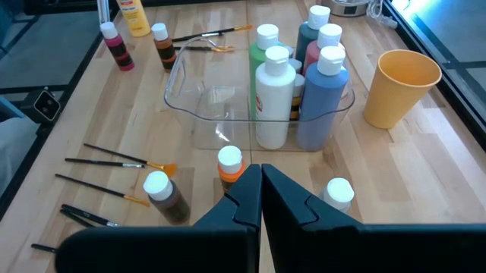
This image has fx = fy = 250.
Were the wrist camera rolled upside down about its lens axis, would the white bottle at (x=276, y=72) show up to the left or right of the yellow bottle at (x=142, y=31)?
Answer: left
Suppose a camera move to centre the dark bottle at (x=165, y=197) is too small. Which side of centre will the dark bottle at (x=165, y=197) still be on, right or left?
Answer: left
Would a gripper moving from the dark bottle at (x=165, y=197) to the blue bottle at (x=326, y=75) need to go rightward in the frame?
Answer: yes
Would lifting the orange cup straight up in the picture leave it on the right side of the image?
Answer: yes
When painting this scene from back to front, would the white bottle at (x=276, y=72) be painted before the yellow bottle at (x=142, y=31)?
Answer: no
For a time-of-flight sensor at the lens, would the orange cup or the yellow bottle at (x=142, y=31) return its echo later? Answer the yellow bottle at (x=142, y=31) or the orange cup.
Answer: the yellow bottle
